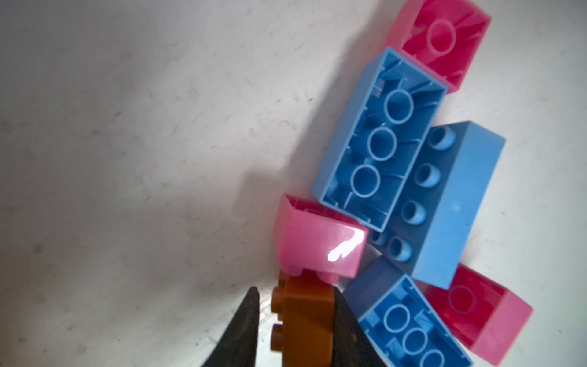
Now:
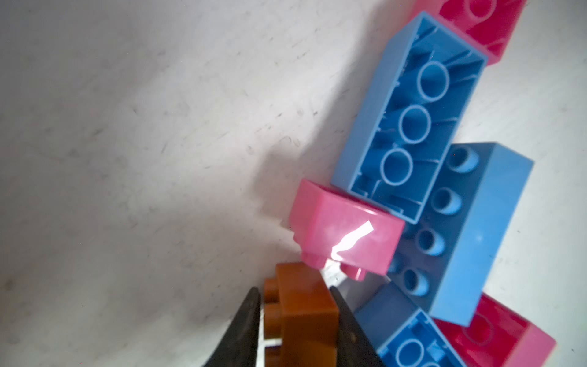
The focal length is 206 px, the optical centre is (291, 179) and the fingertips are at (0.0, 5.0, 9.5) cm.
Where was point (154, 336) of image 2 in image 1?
[164, 300]
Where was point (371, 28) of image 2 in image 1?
[361, 24]
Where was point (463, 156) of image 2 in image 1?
[441, 135]
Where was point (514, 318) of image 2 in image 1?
[494, 288]
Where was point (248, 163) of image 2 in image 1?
[250, 143]
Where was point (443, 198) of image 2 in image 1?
[424, 172]
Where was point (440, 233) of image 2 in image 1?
[422, 204]
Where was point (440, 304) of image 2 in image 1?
[421, 267]
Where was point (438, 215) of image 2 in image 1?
[420, 188]
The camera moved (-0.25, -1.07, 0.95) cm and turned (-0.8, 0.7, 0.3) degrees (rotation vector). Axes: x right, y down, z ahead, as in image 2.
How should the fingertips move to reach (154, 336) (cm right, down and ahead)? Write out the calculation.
Match in image 1: (164, 300)
Lens distortion: small
Corrected for the turn = (164, 300) rotated by (0.8, -0.7, -0.3) degrees = (162, 298)
Disparity in y = 298 - 336 = -38 px
Pixels from centre = 298 - 179 = 119 px
Depth = (focal length * move down - pixels from centre * move ahead) / disparity = (206 * (-1.07) - 119 * 0.95) / (-38) = (-220.42 - 113.05) / (-38) = -333.47 / (-38) = 8.8 cm
Right of the camera: about -5.9 cm
Down from the camera: about 6.3 cm
Offset = (right, down, depth) - fingertips = (-5.9, 6.3, 8.8) - (0.0, 5.0, 9.5) = (-5.9, 1.3, -0.7) cm
Between the fingers? no
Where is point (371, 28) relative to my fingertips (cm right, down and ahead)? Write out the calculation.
Match in image 1: (361, 24)
Lens distortion: small
Corrected for the turn = (361, 24) rotated by (0.8, -0.7, -0.3) degrees = (358, 20)
Disparity in x = 358 - 371 = -13 px
Pixels from centre = 358 - 291 = 67 px
Depth = (focal length * move right - pixels from centre * move ahead) / disparity = (206 * (-0.25) - 67 * 0.95) / (-13) = (-51.5 - 63.65) / (-13) = -115.15 / (-13) = 8.9 cm
Right of the camera: about 3.4 cm
Down from the camera: about -6.1 cm
Offset = (right, down, depth) - fingertips = (3.4, -6.1, 8.9) - (0.0, 5.0, 9.5) = (3.4, -11.1, -0.6) cm
Between the fingers? no
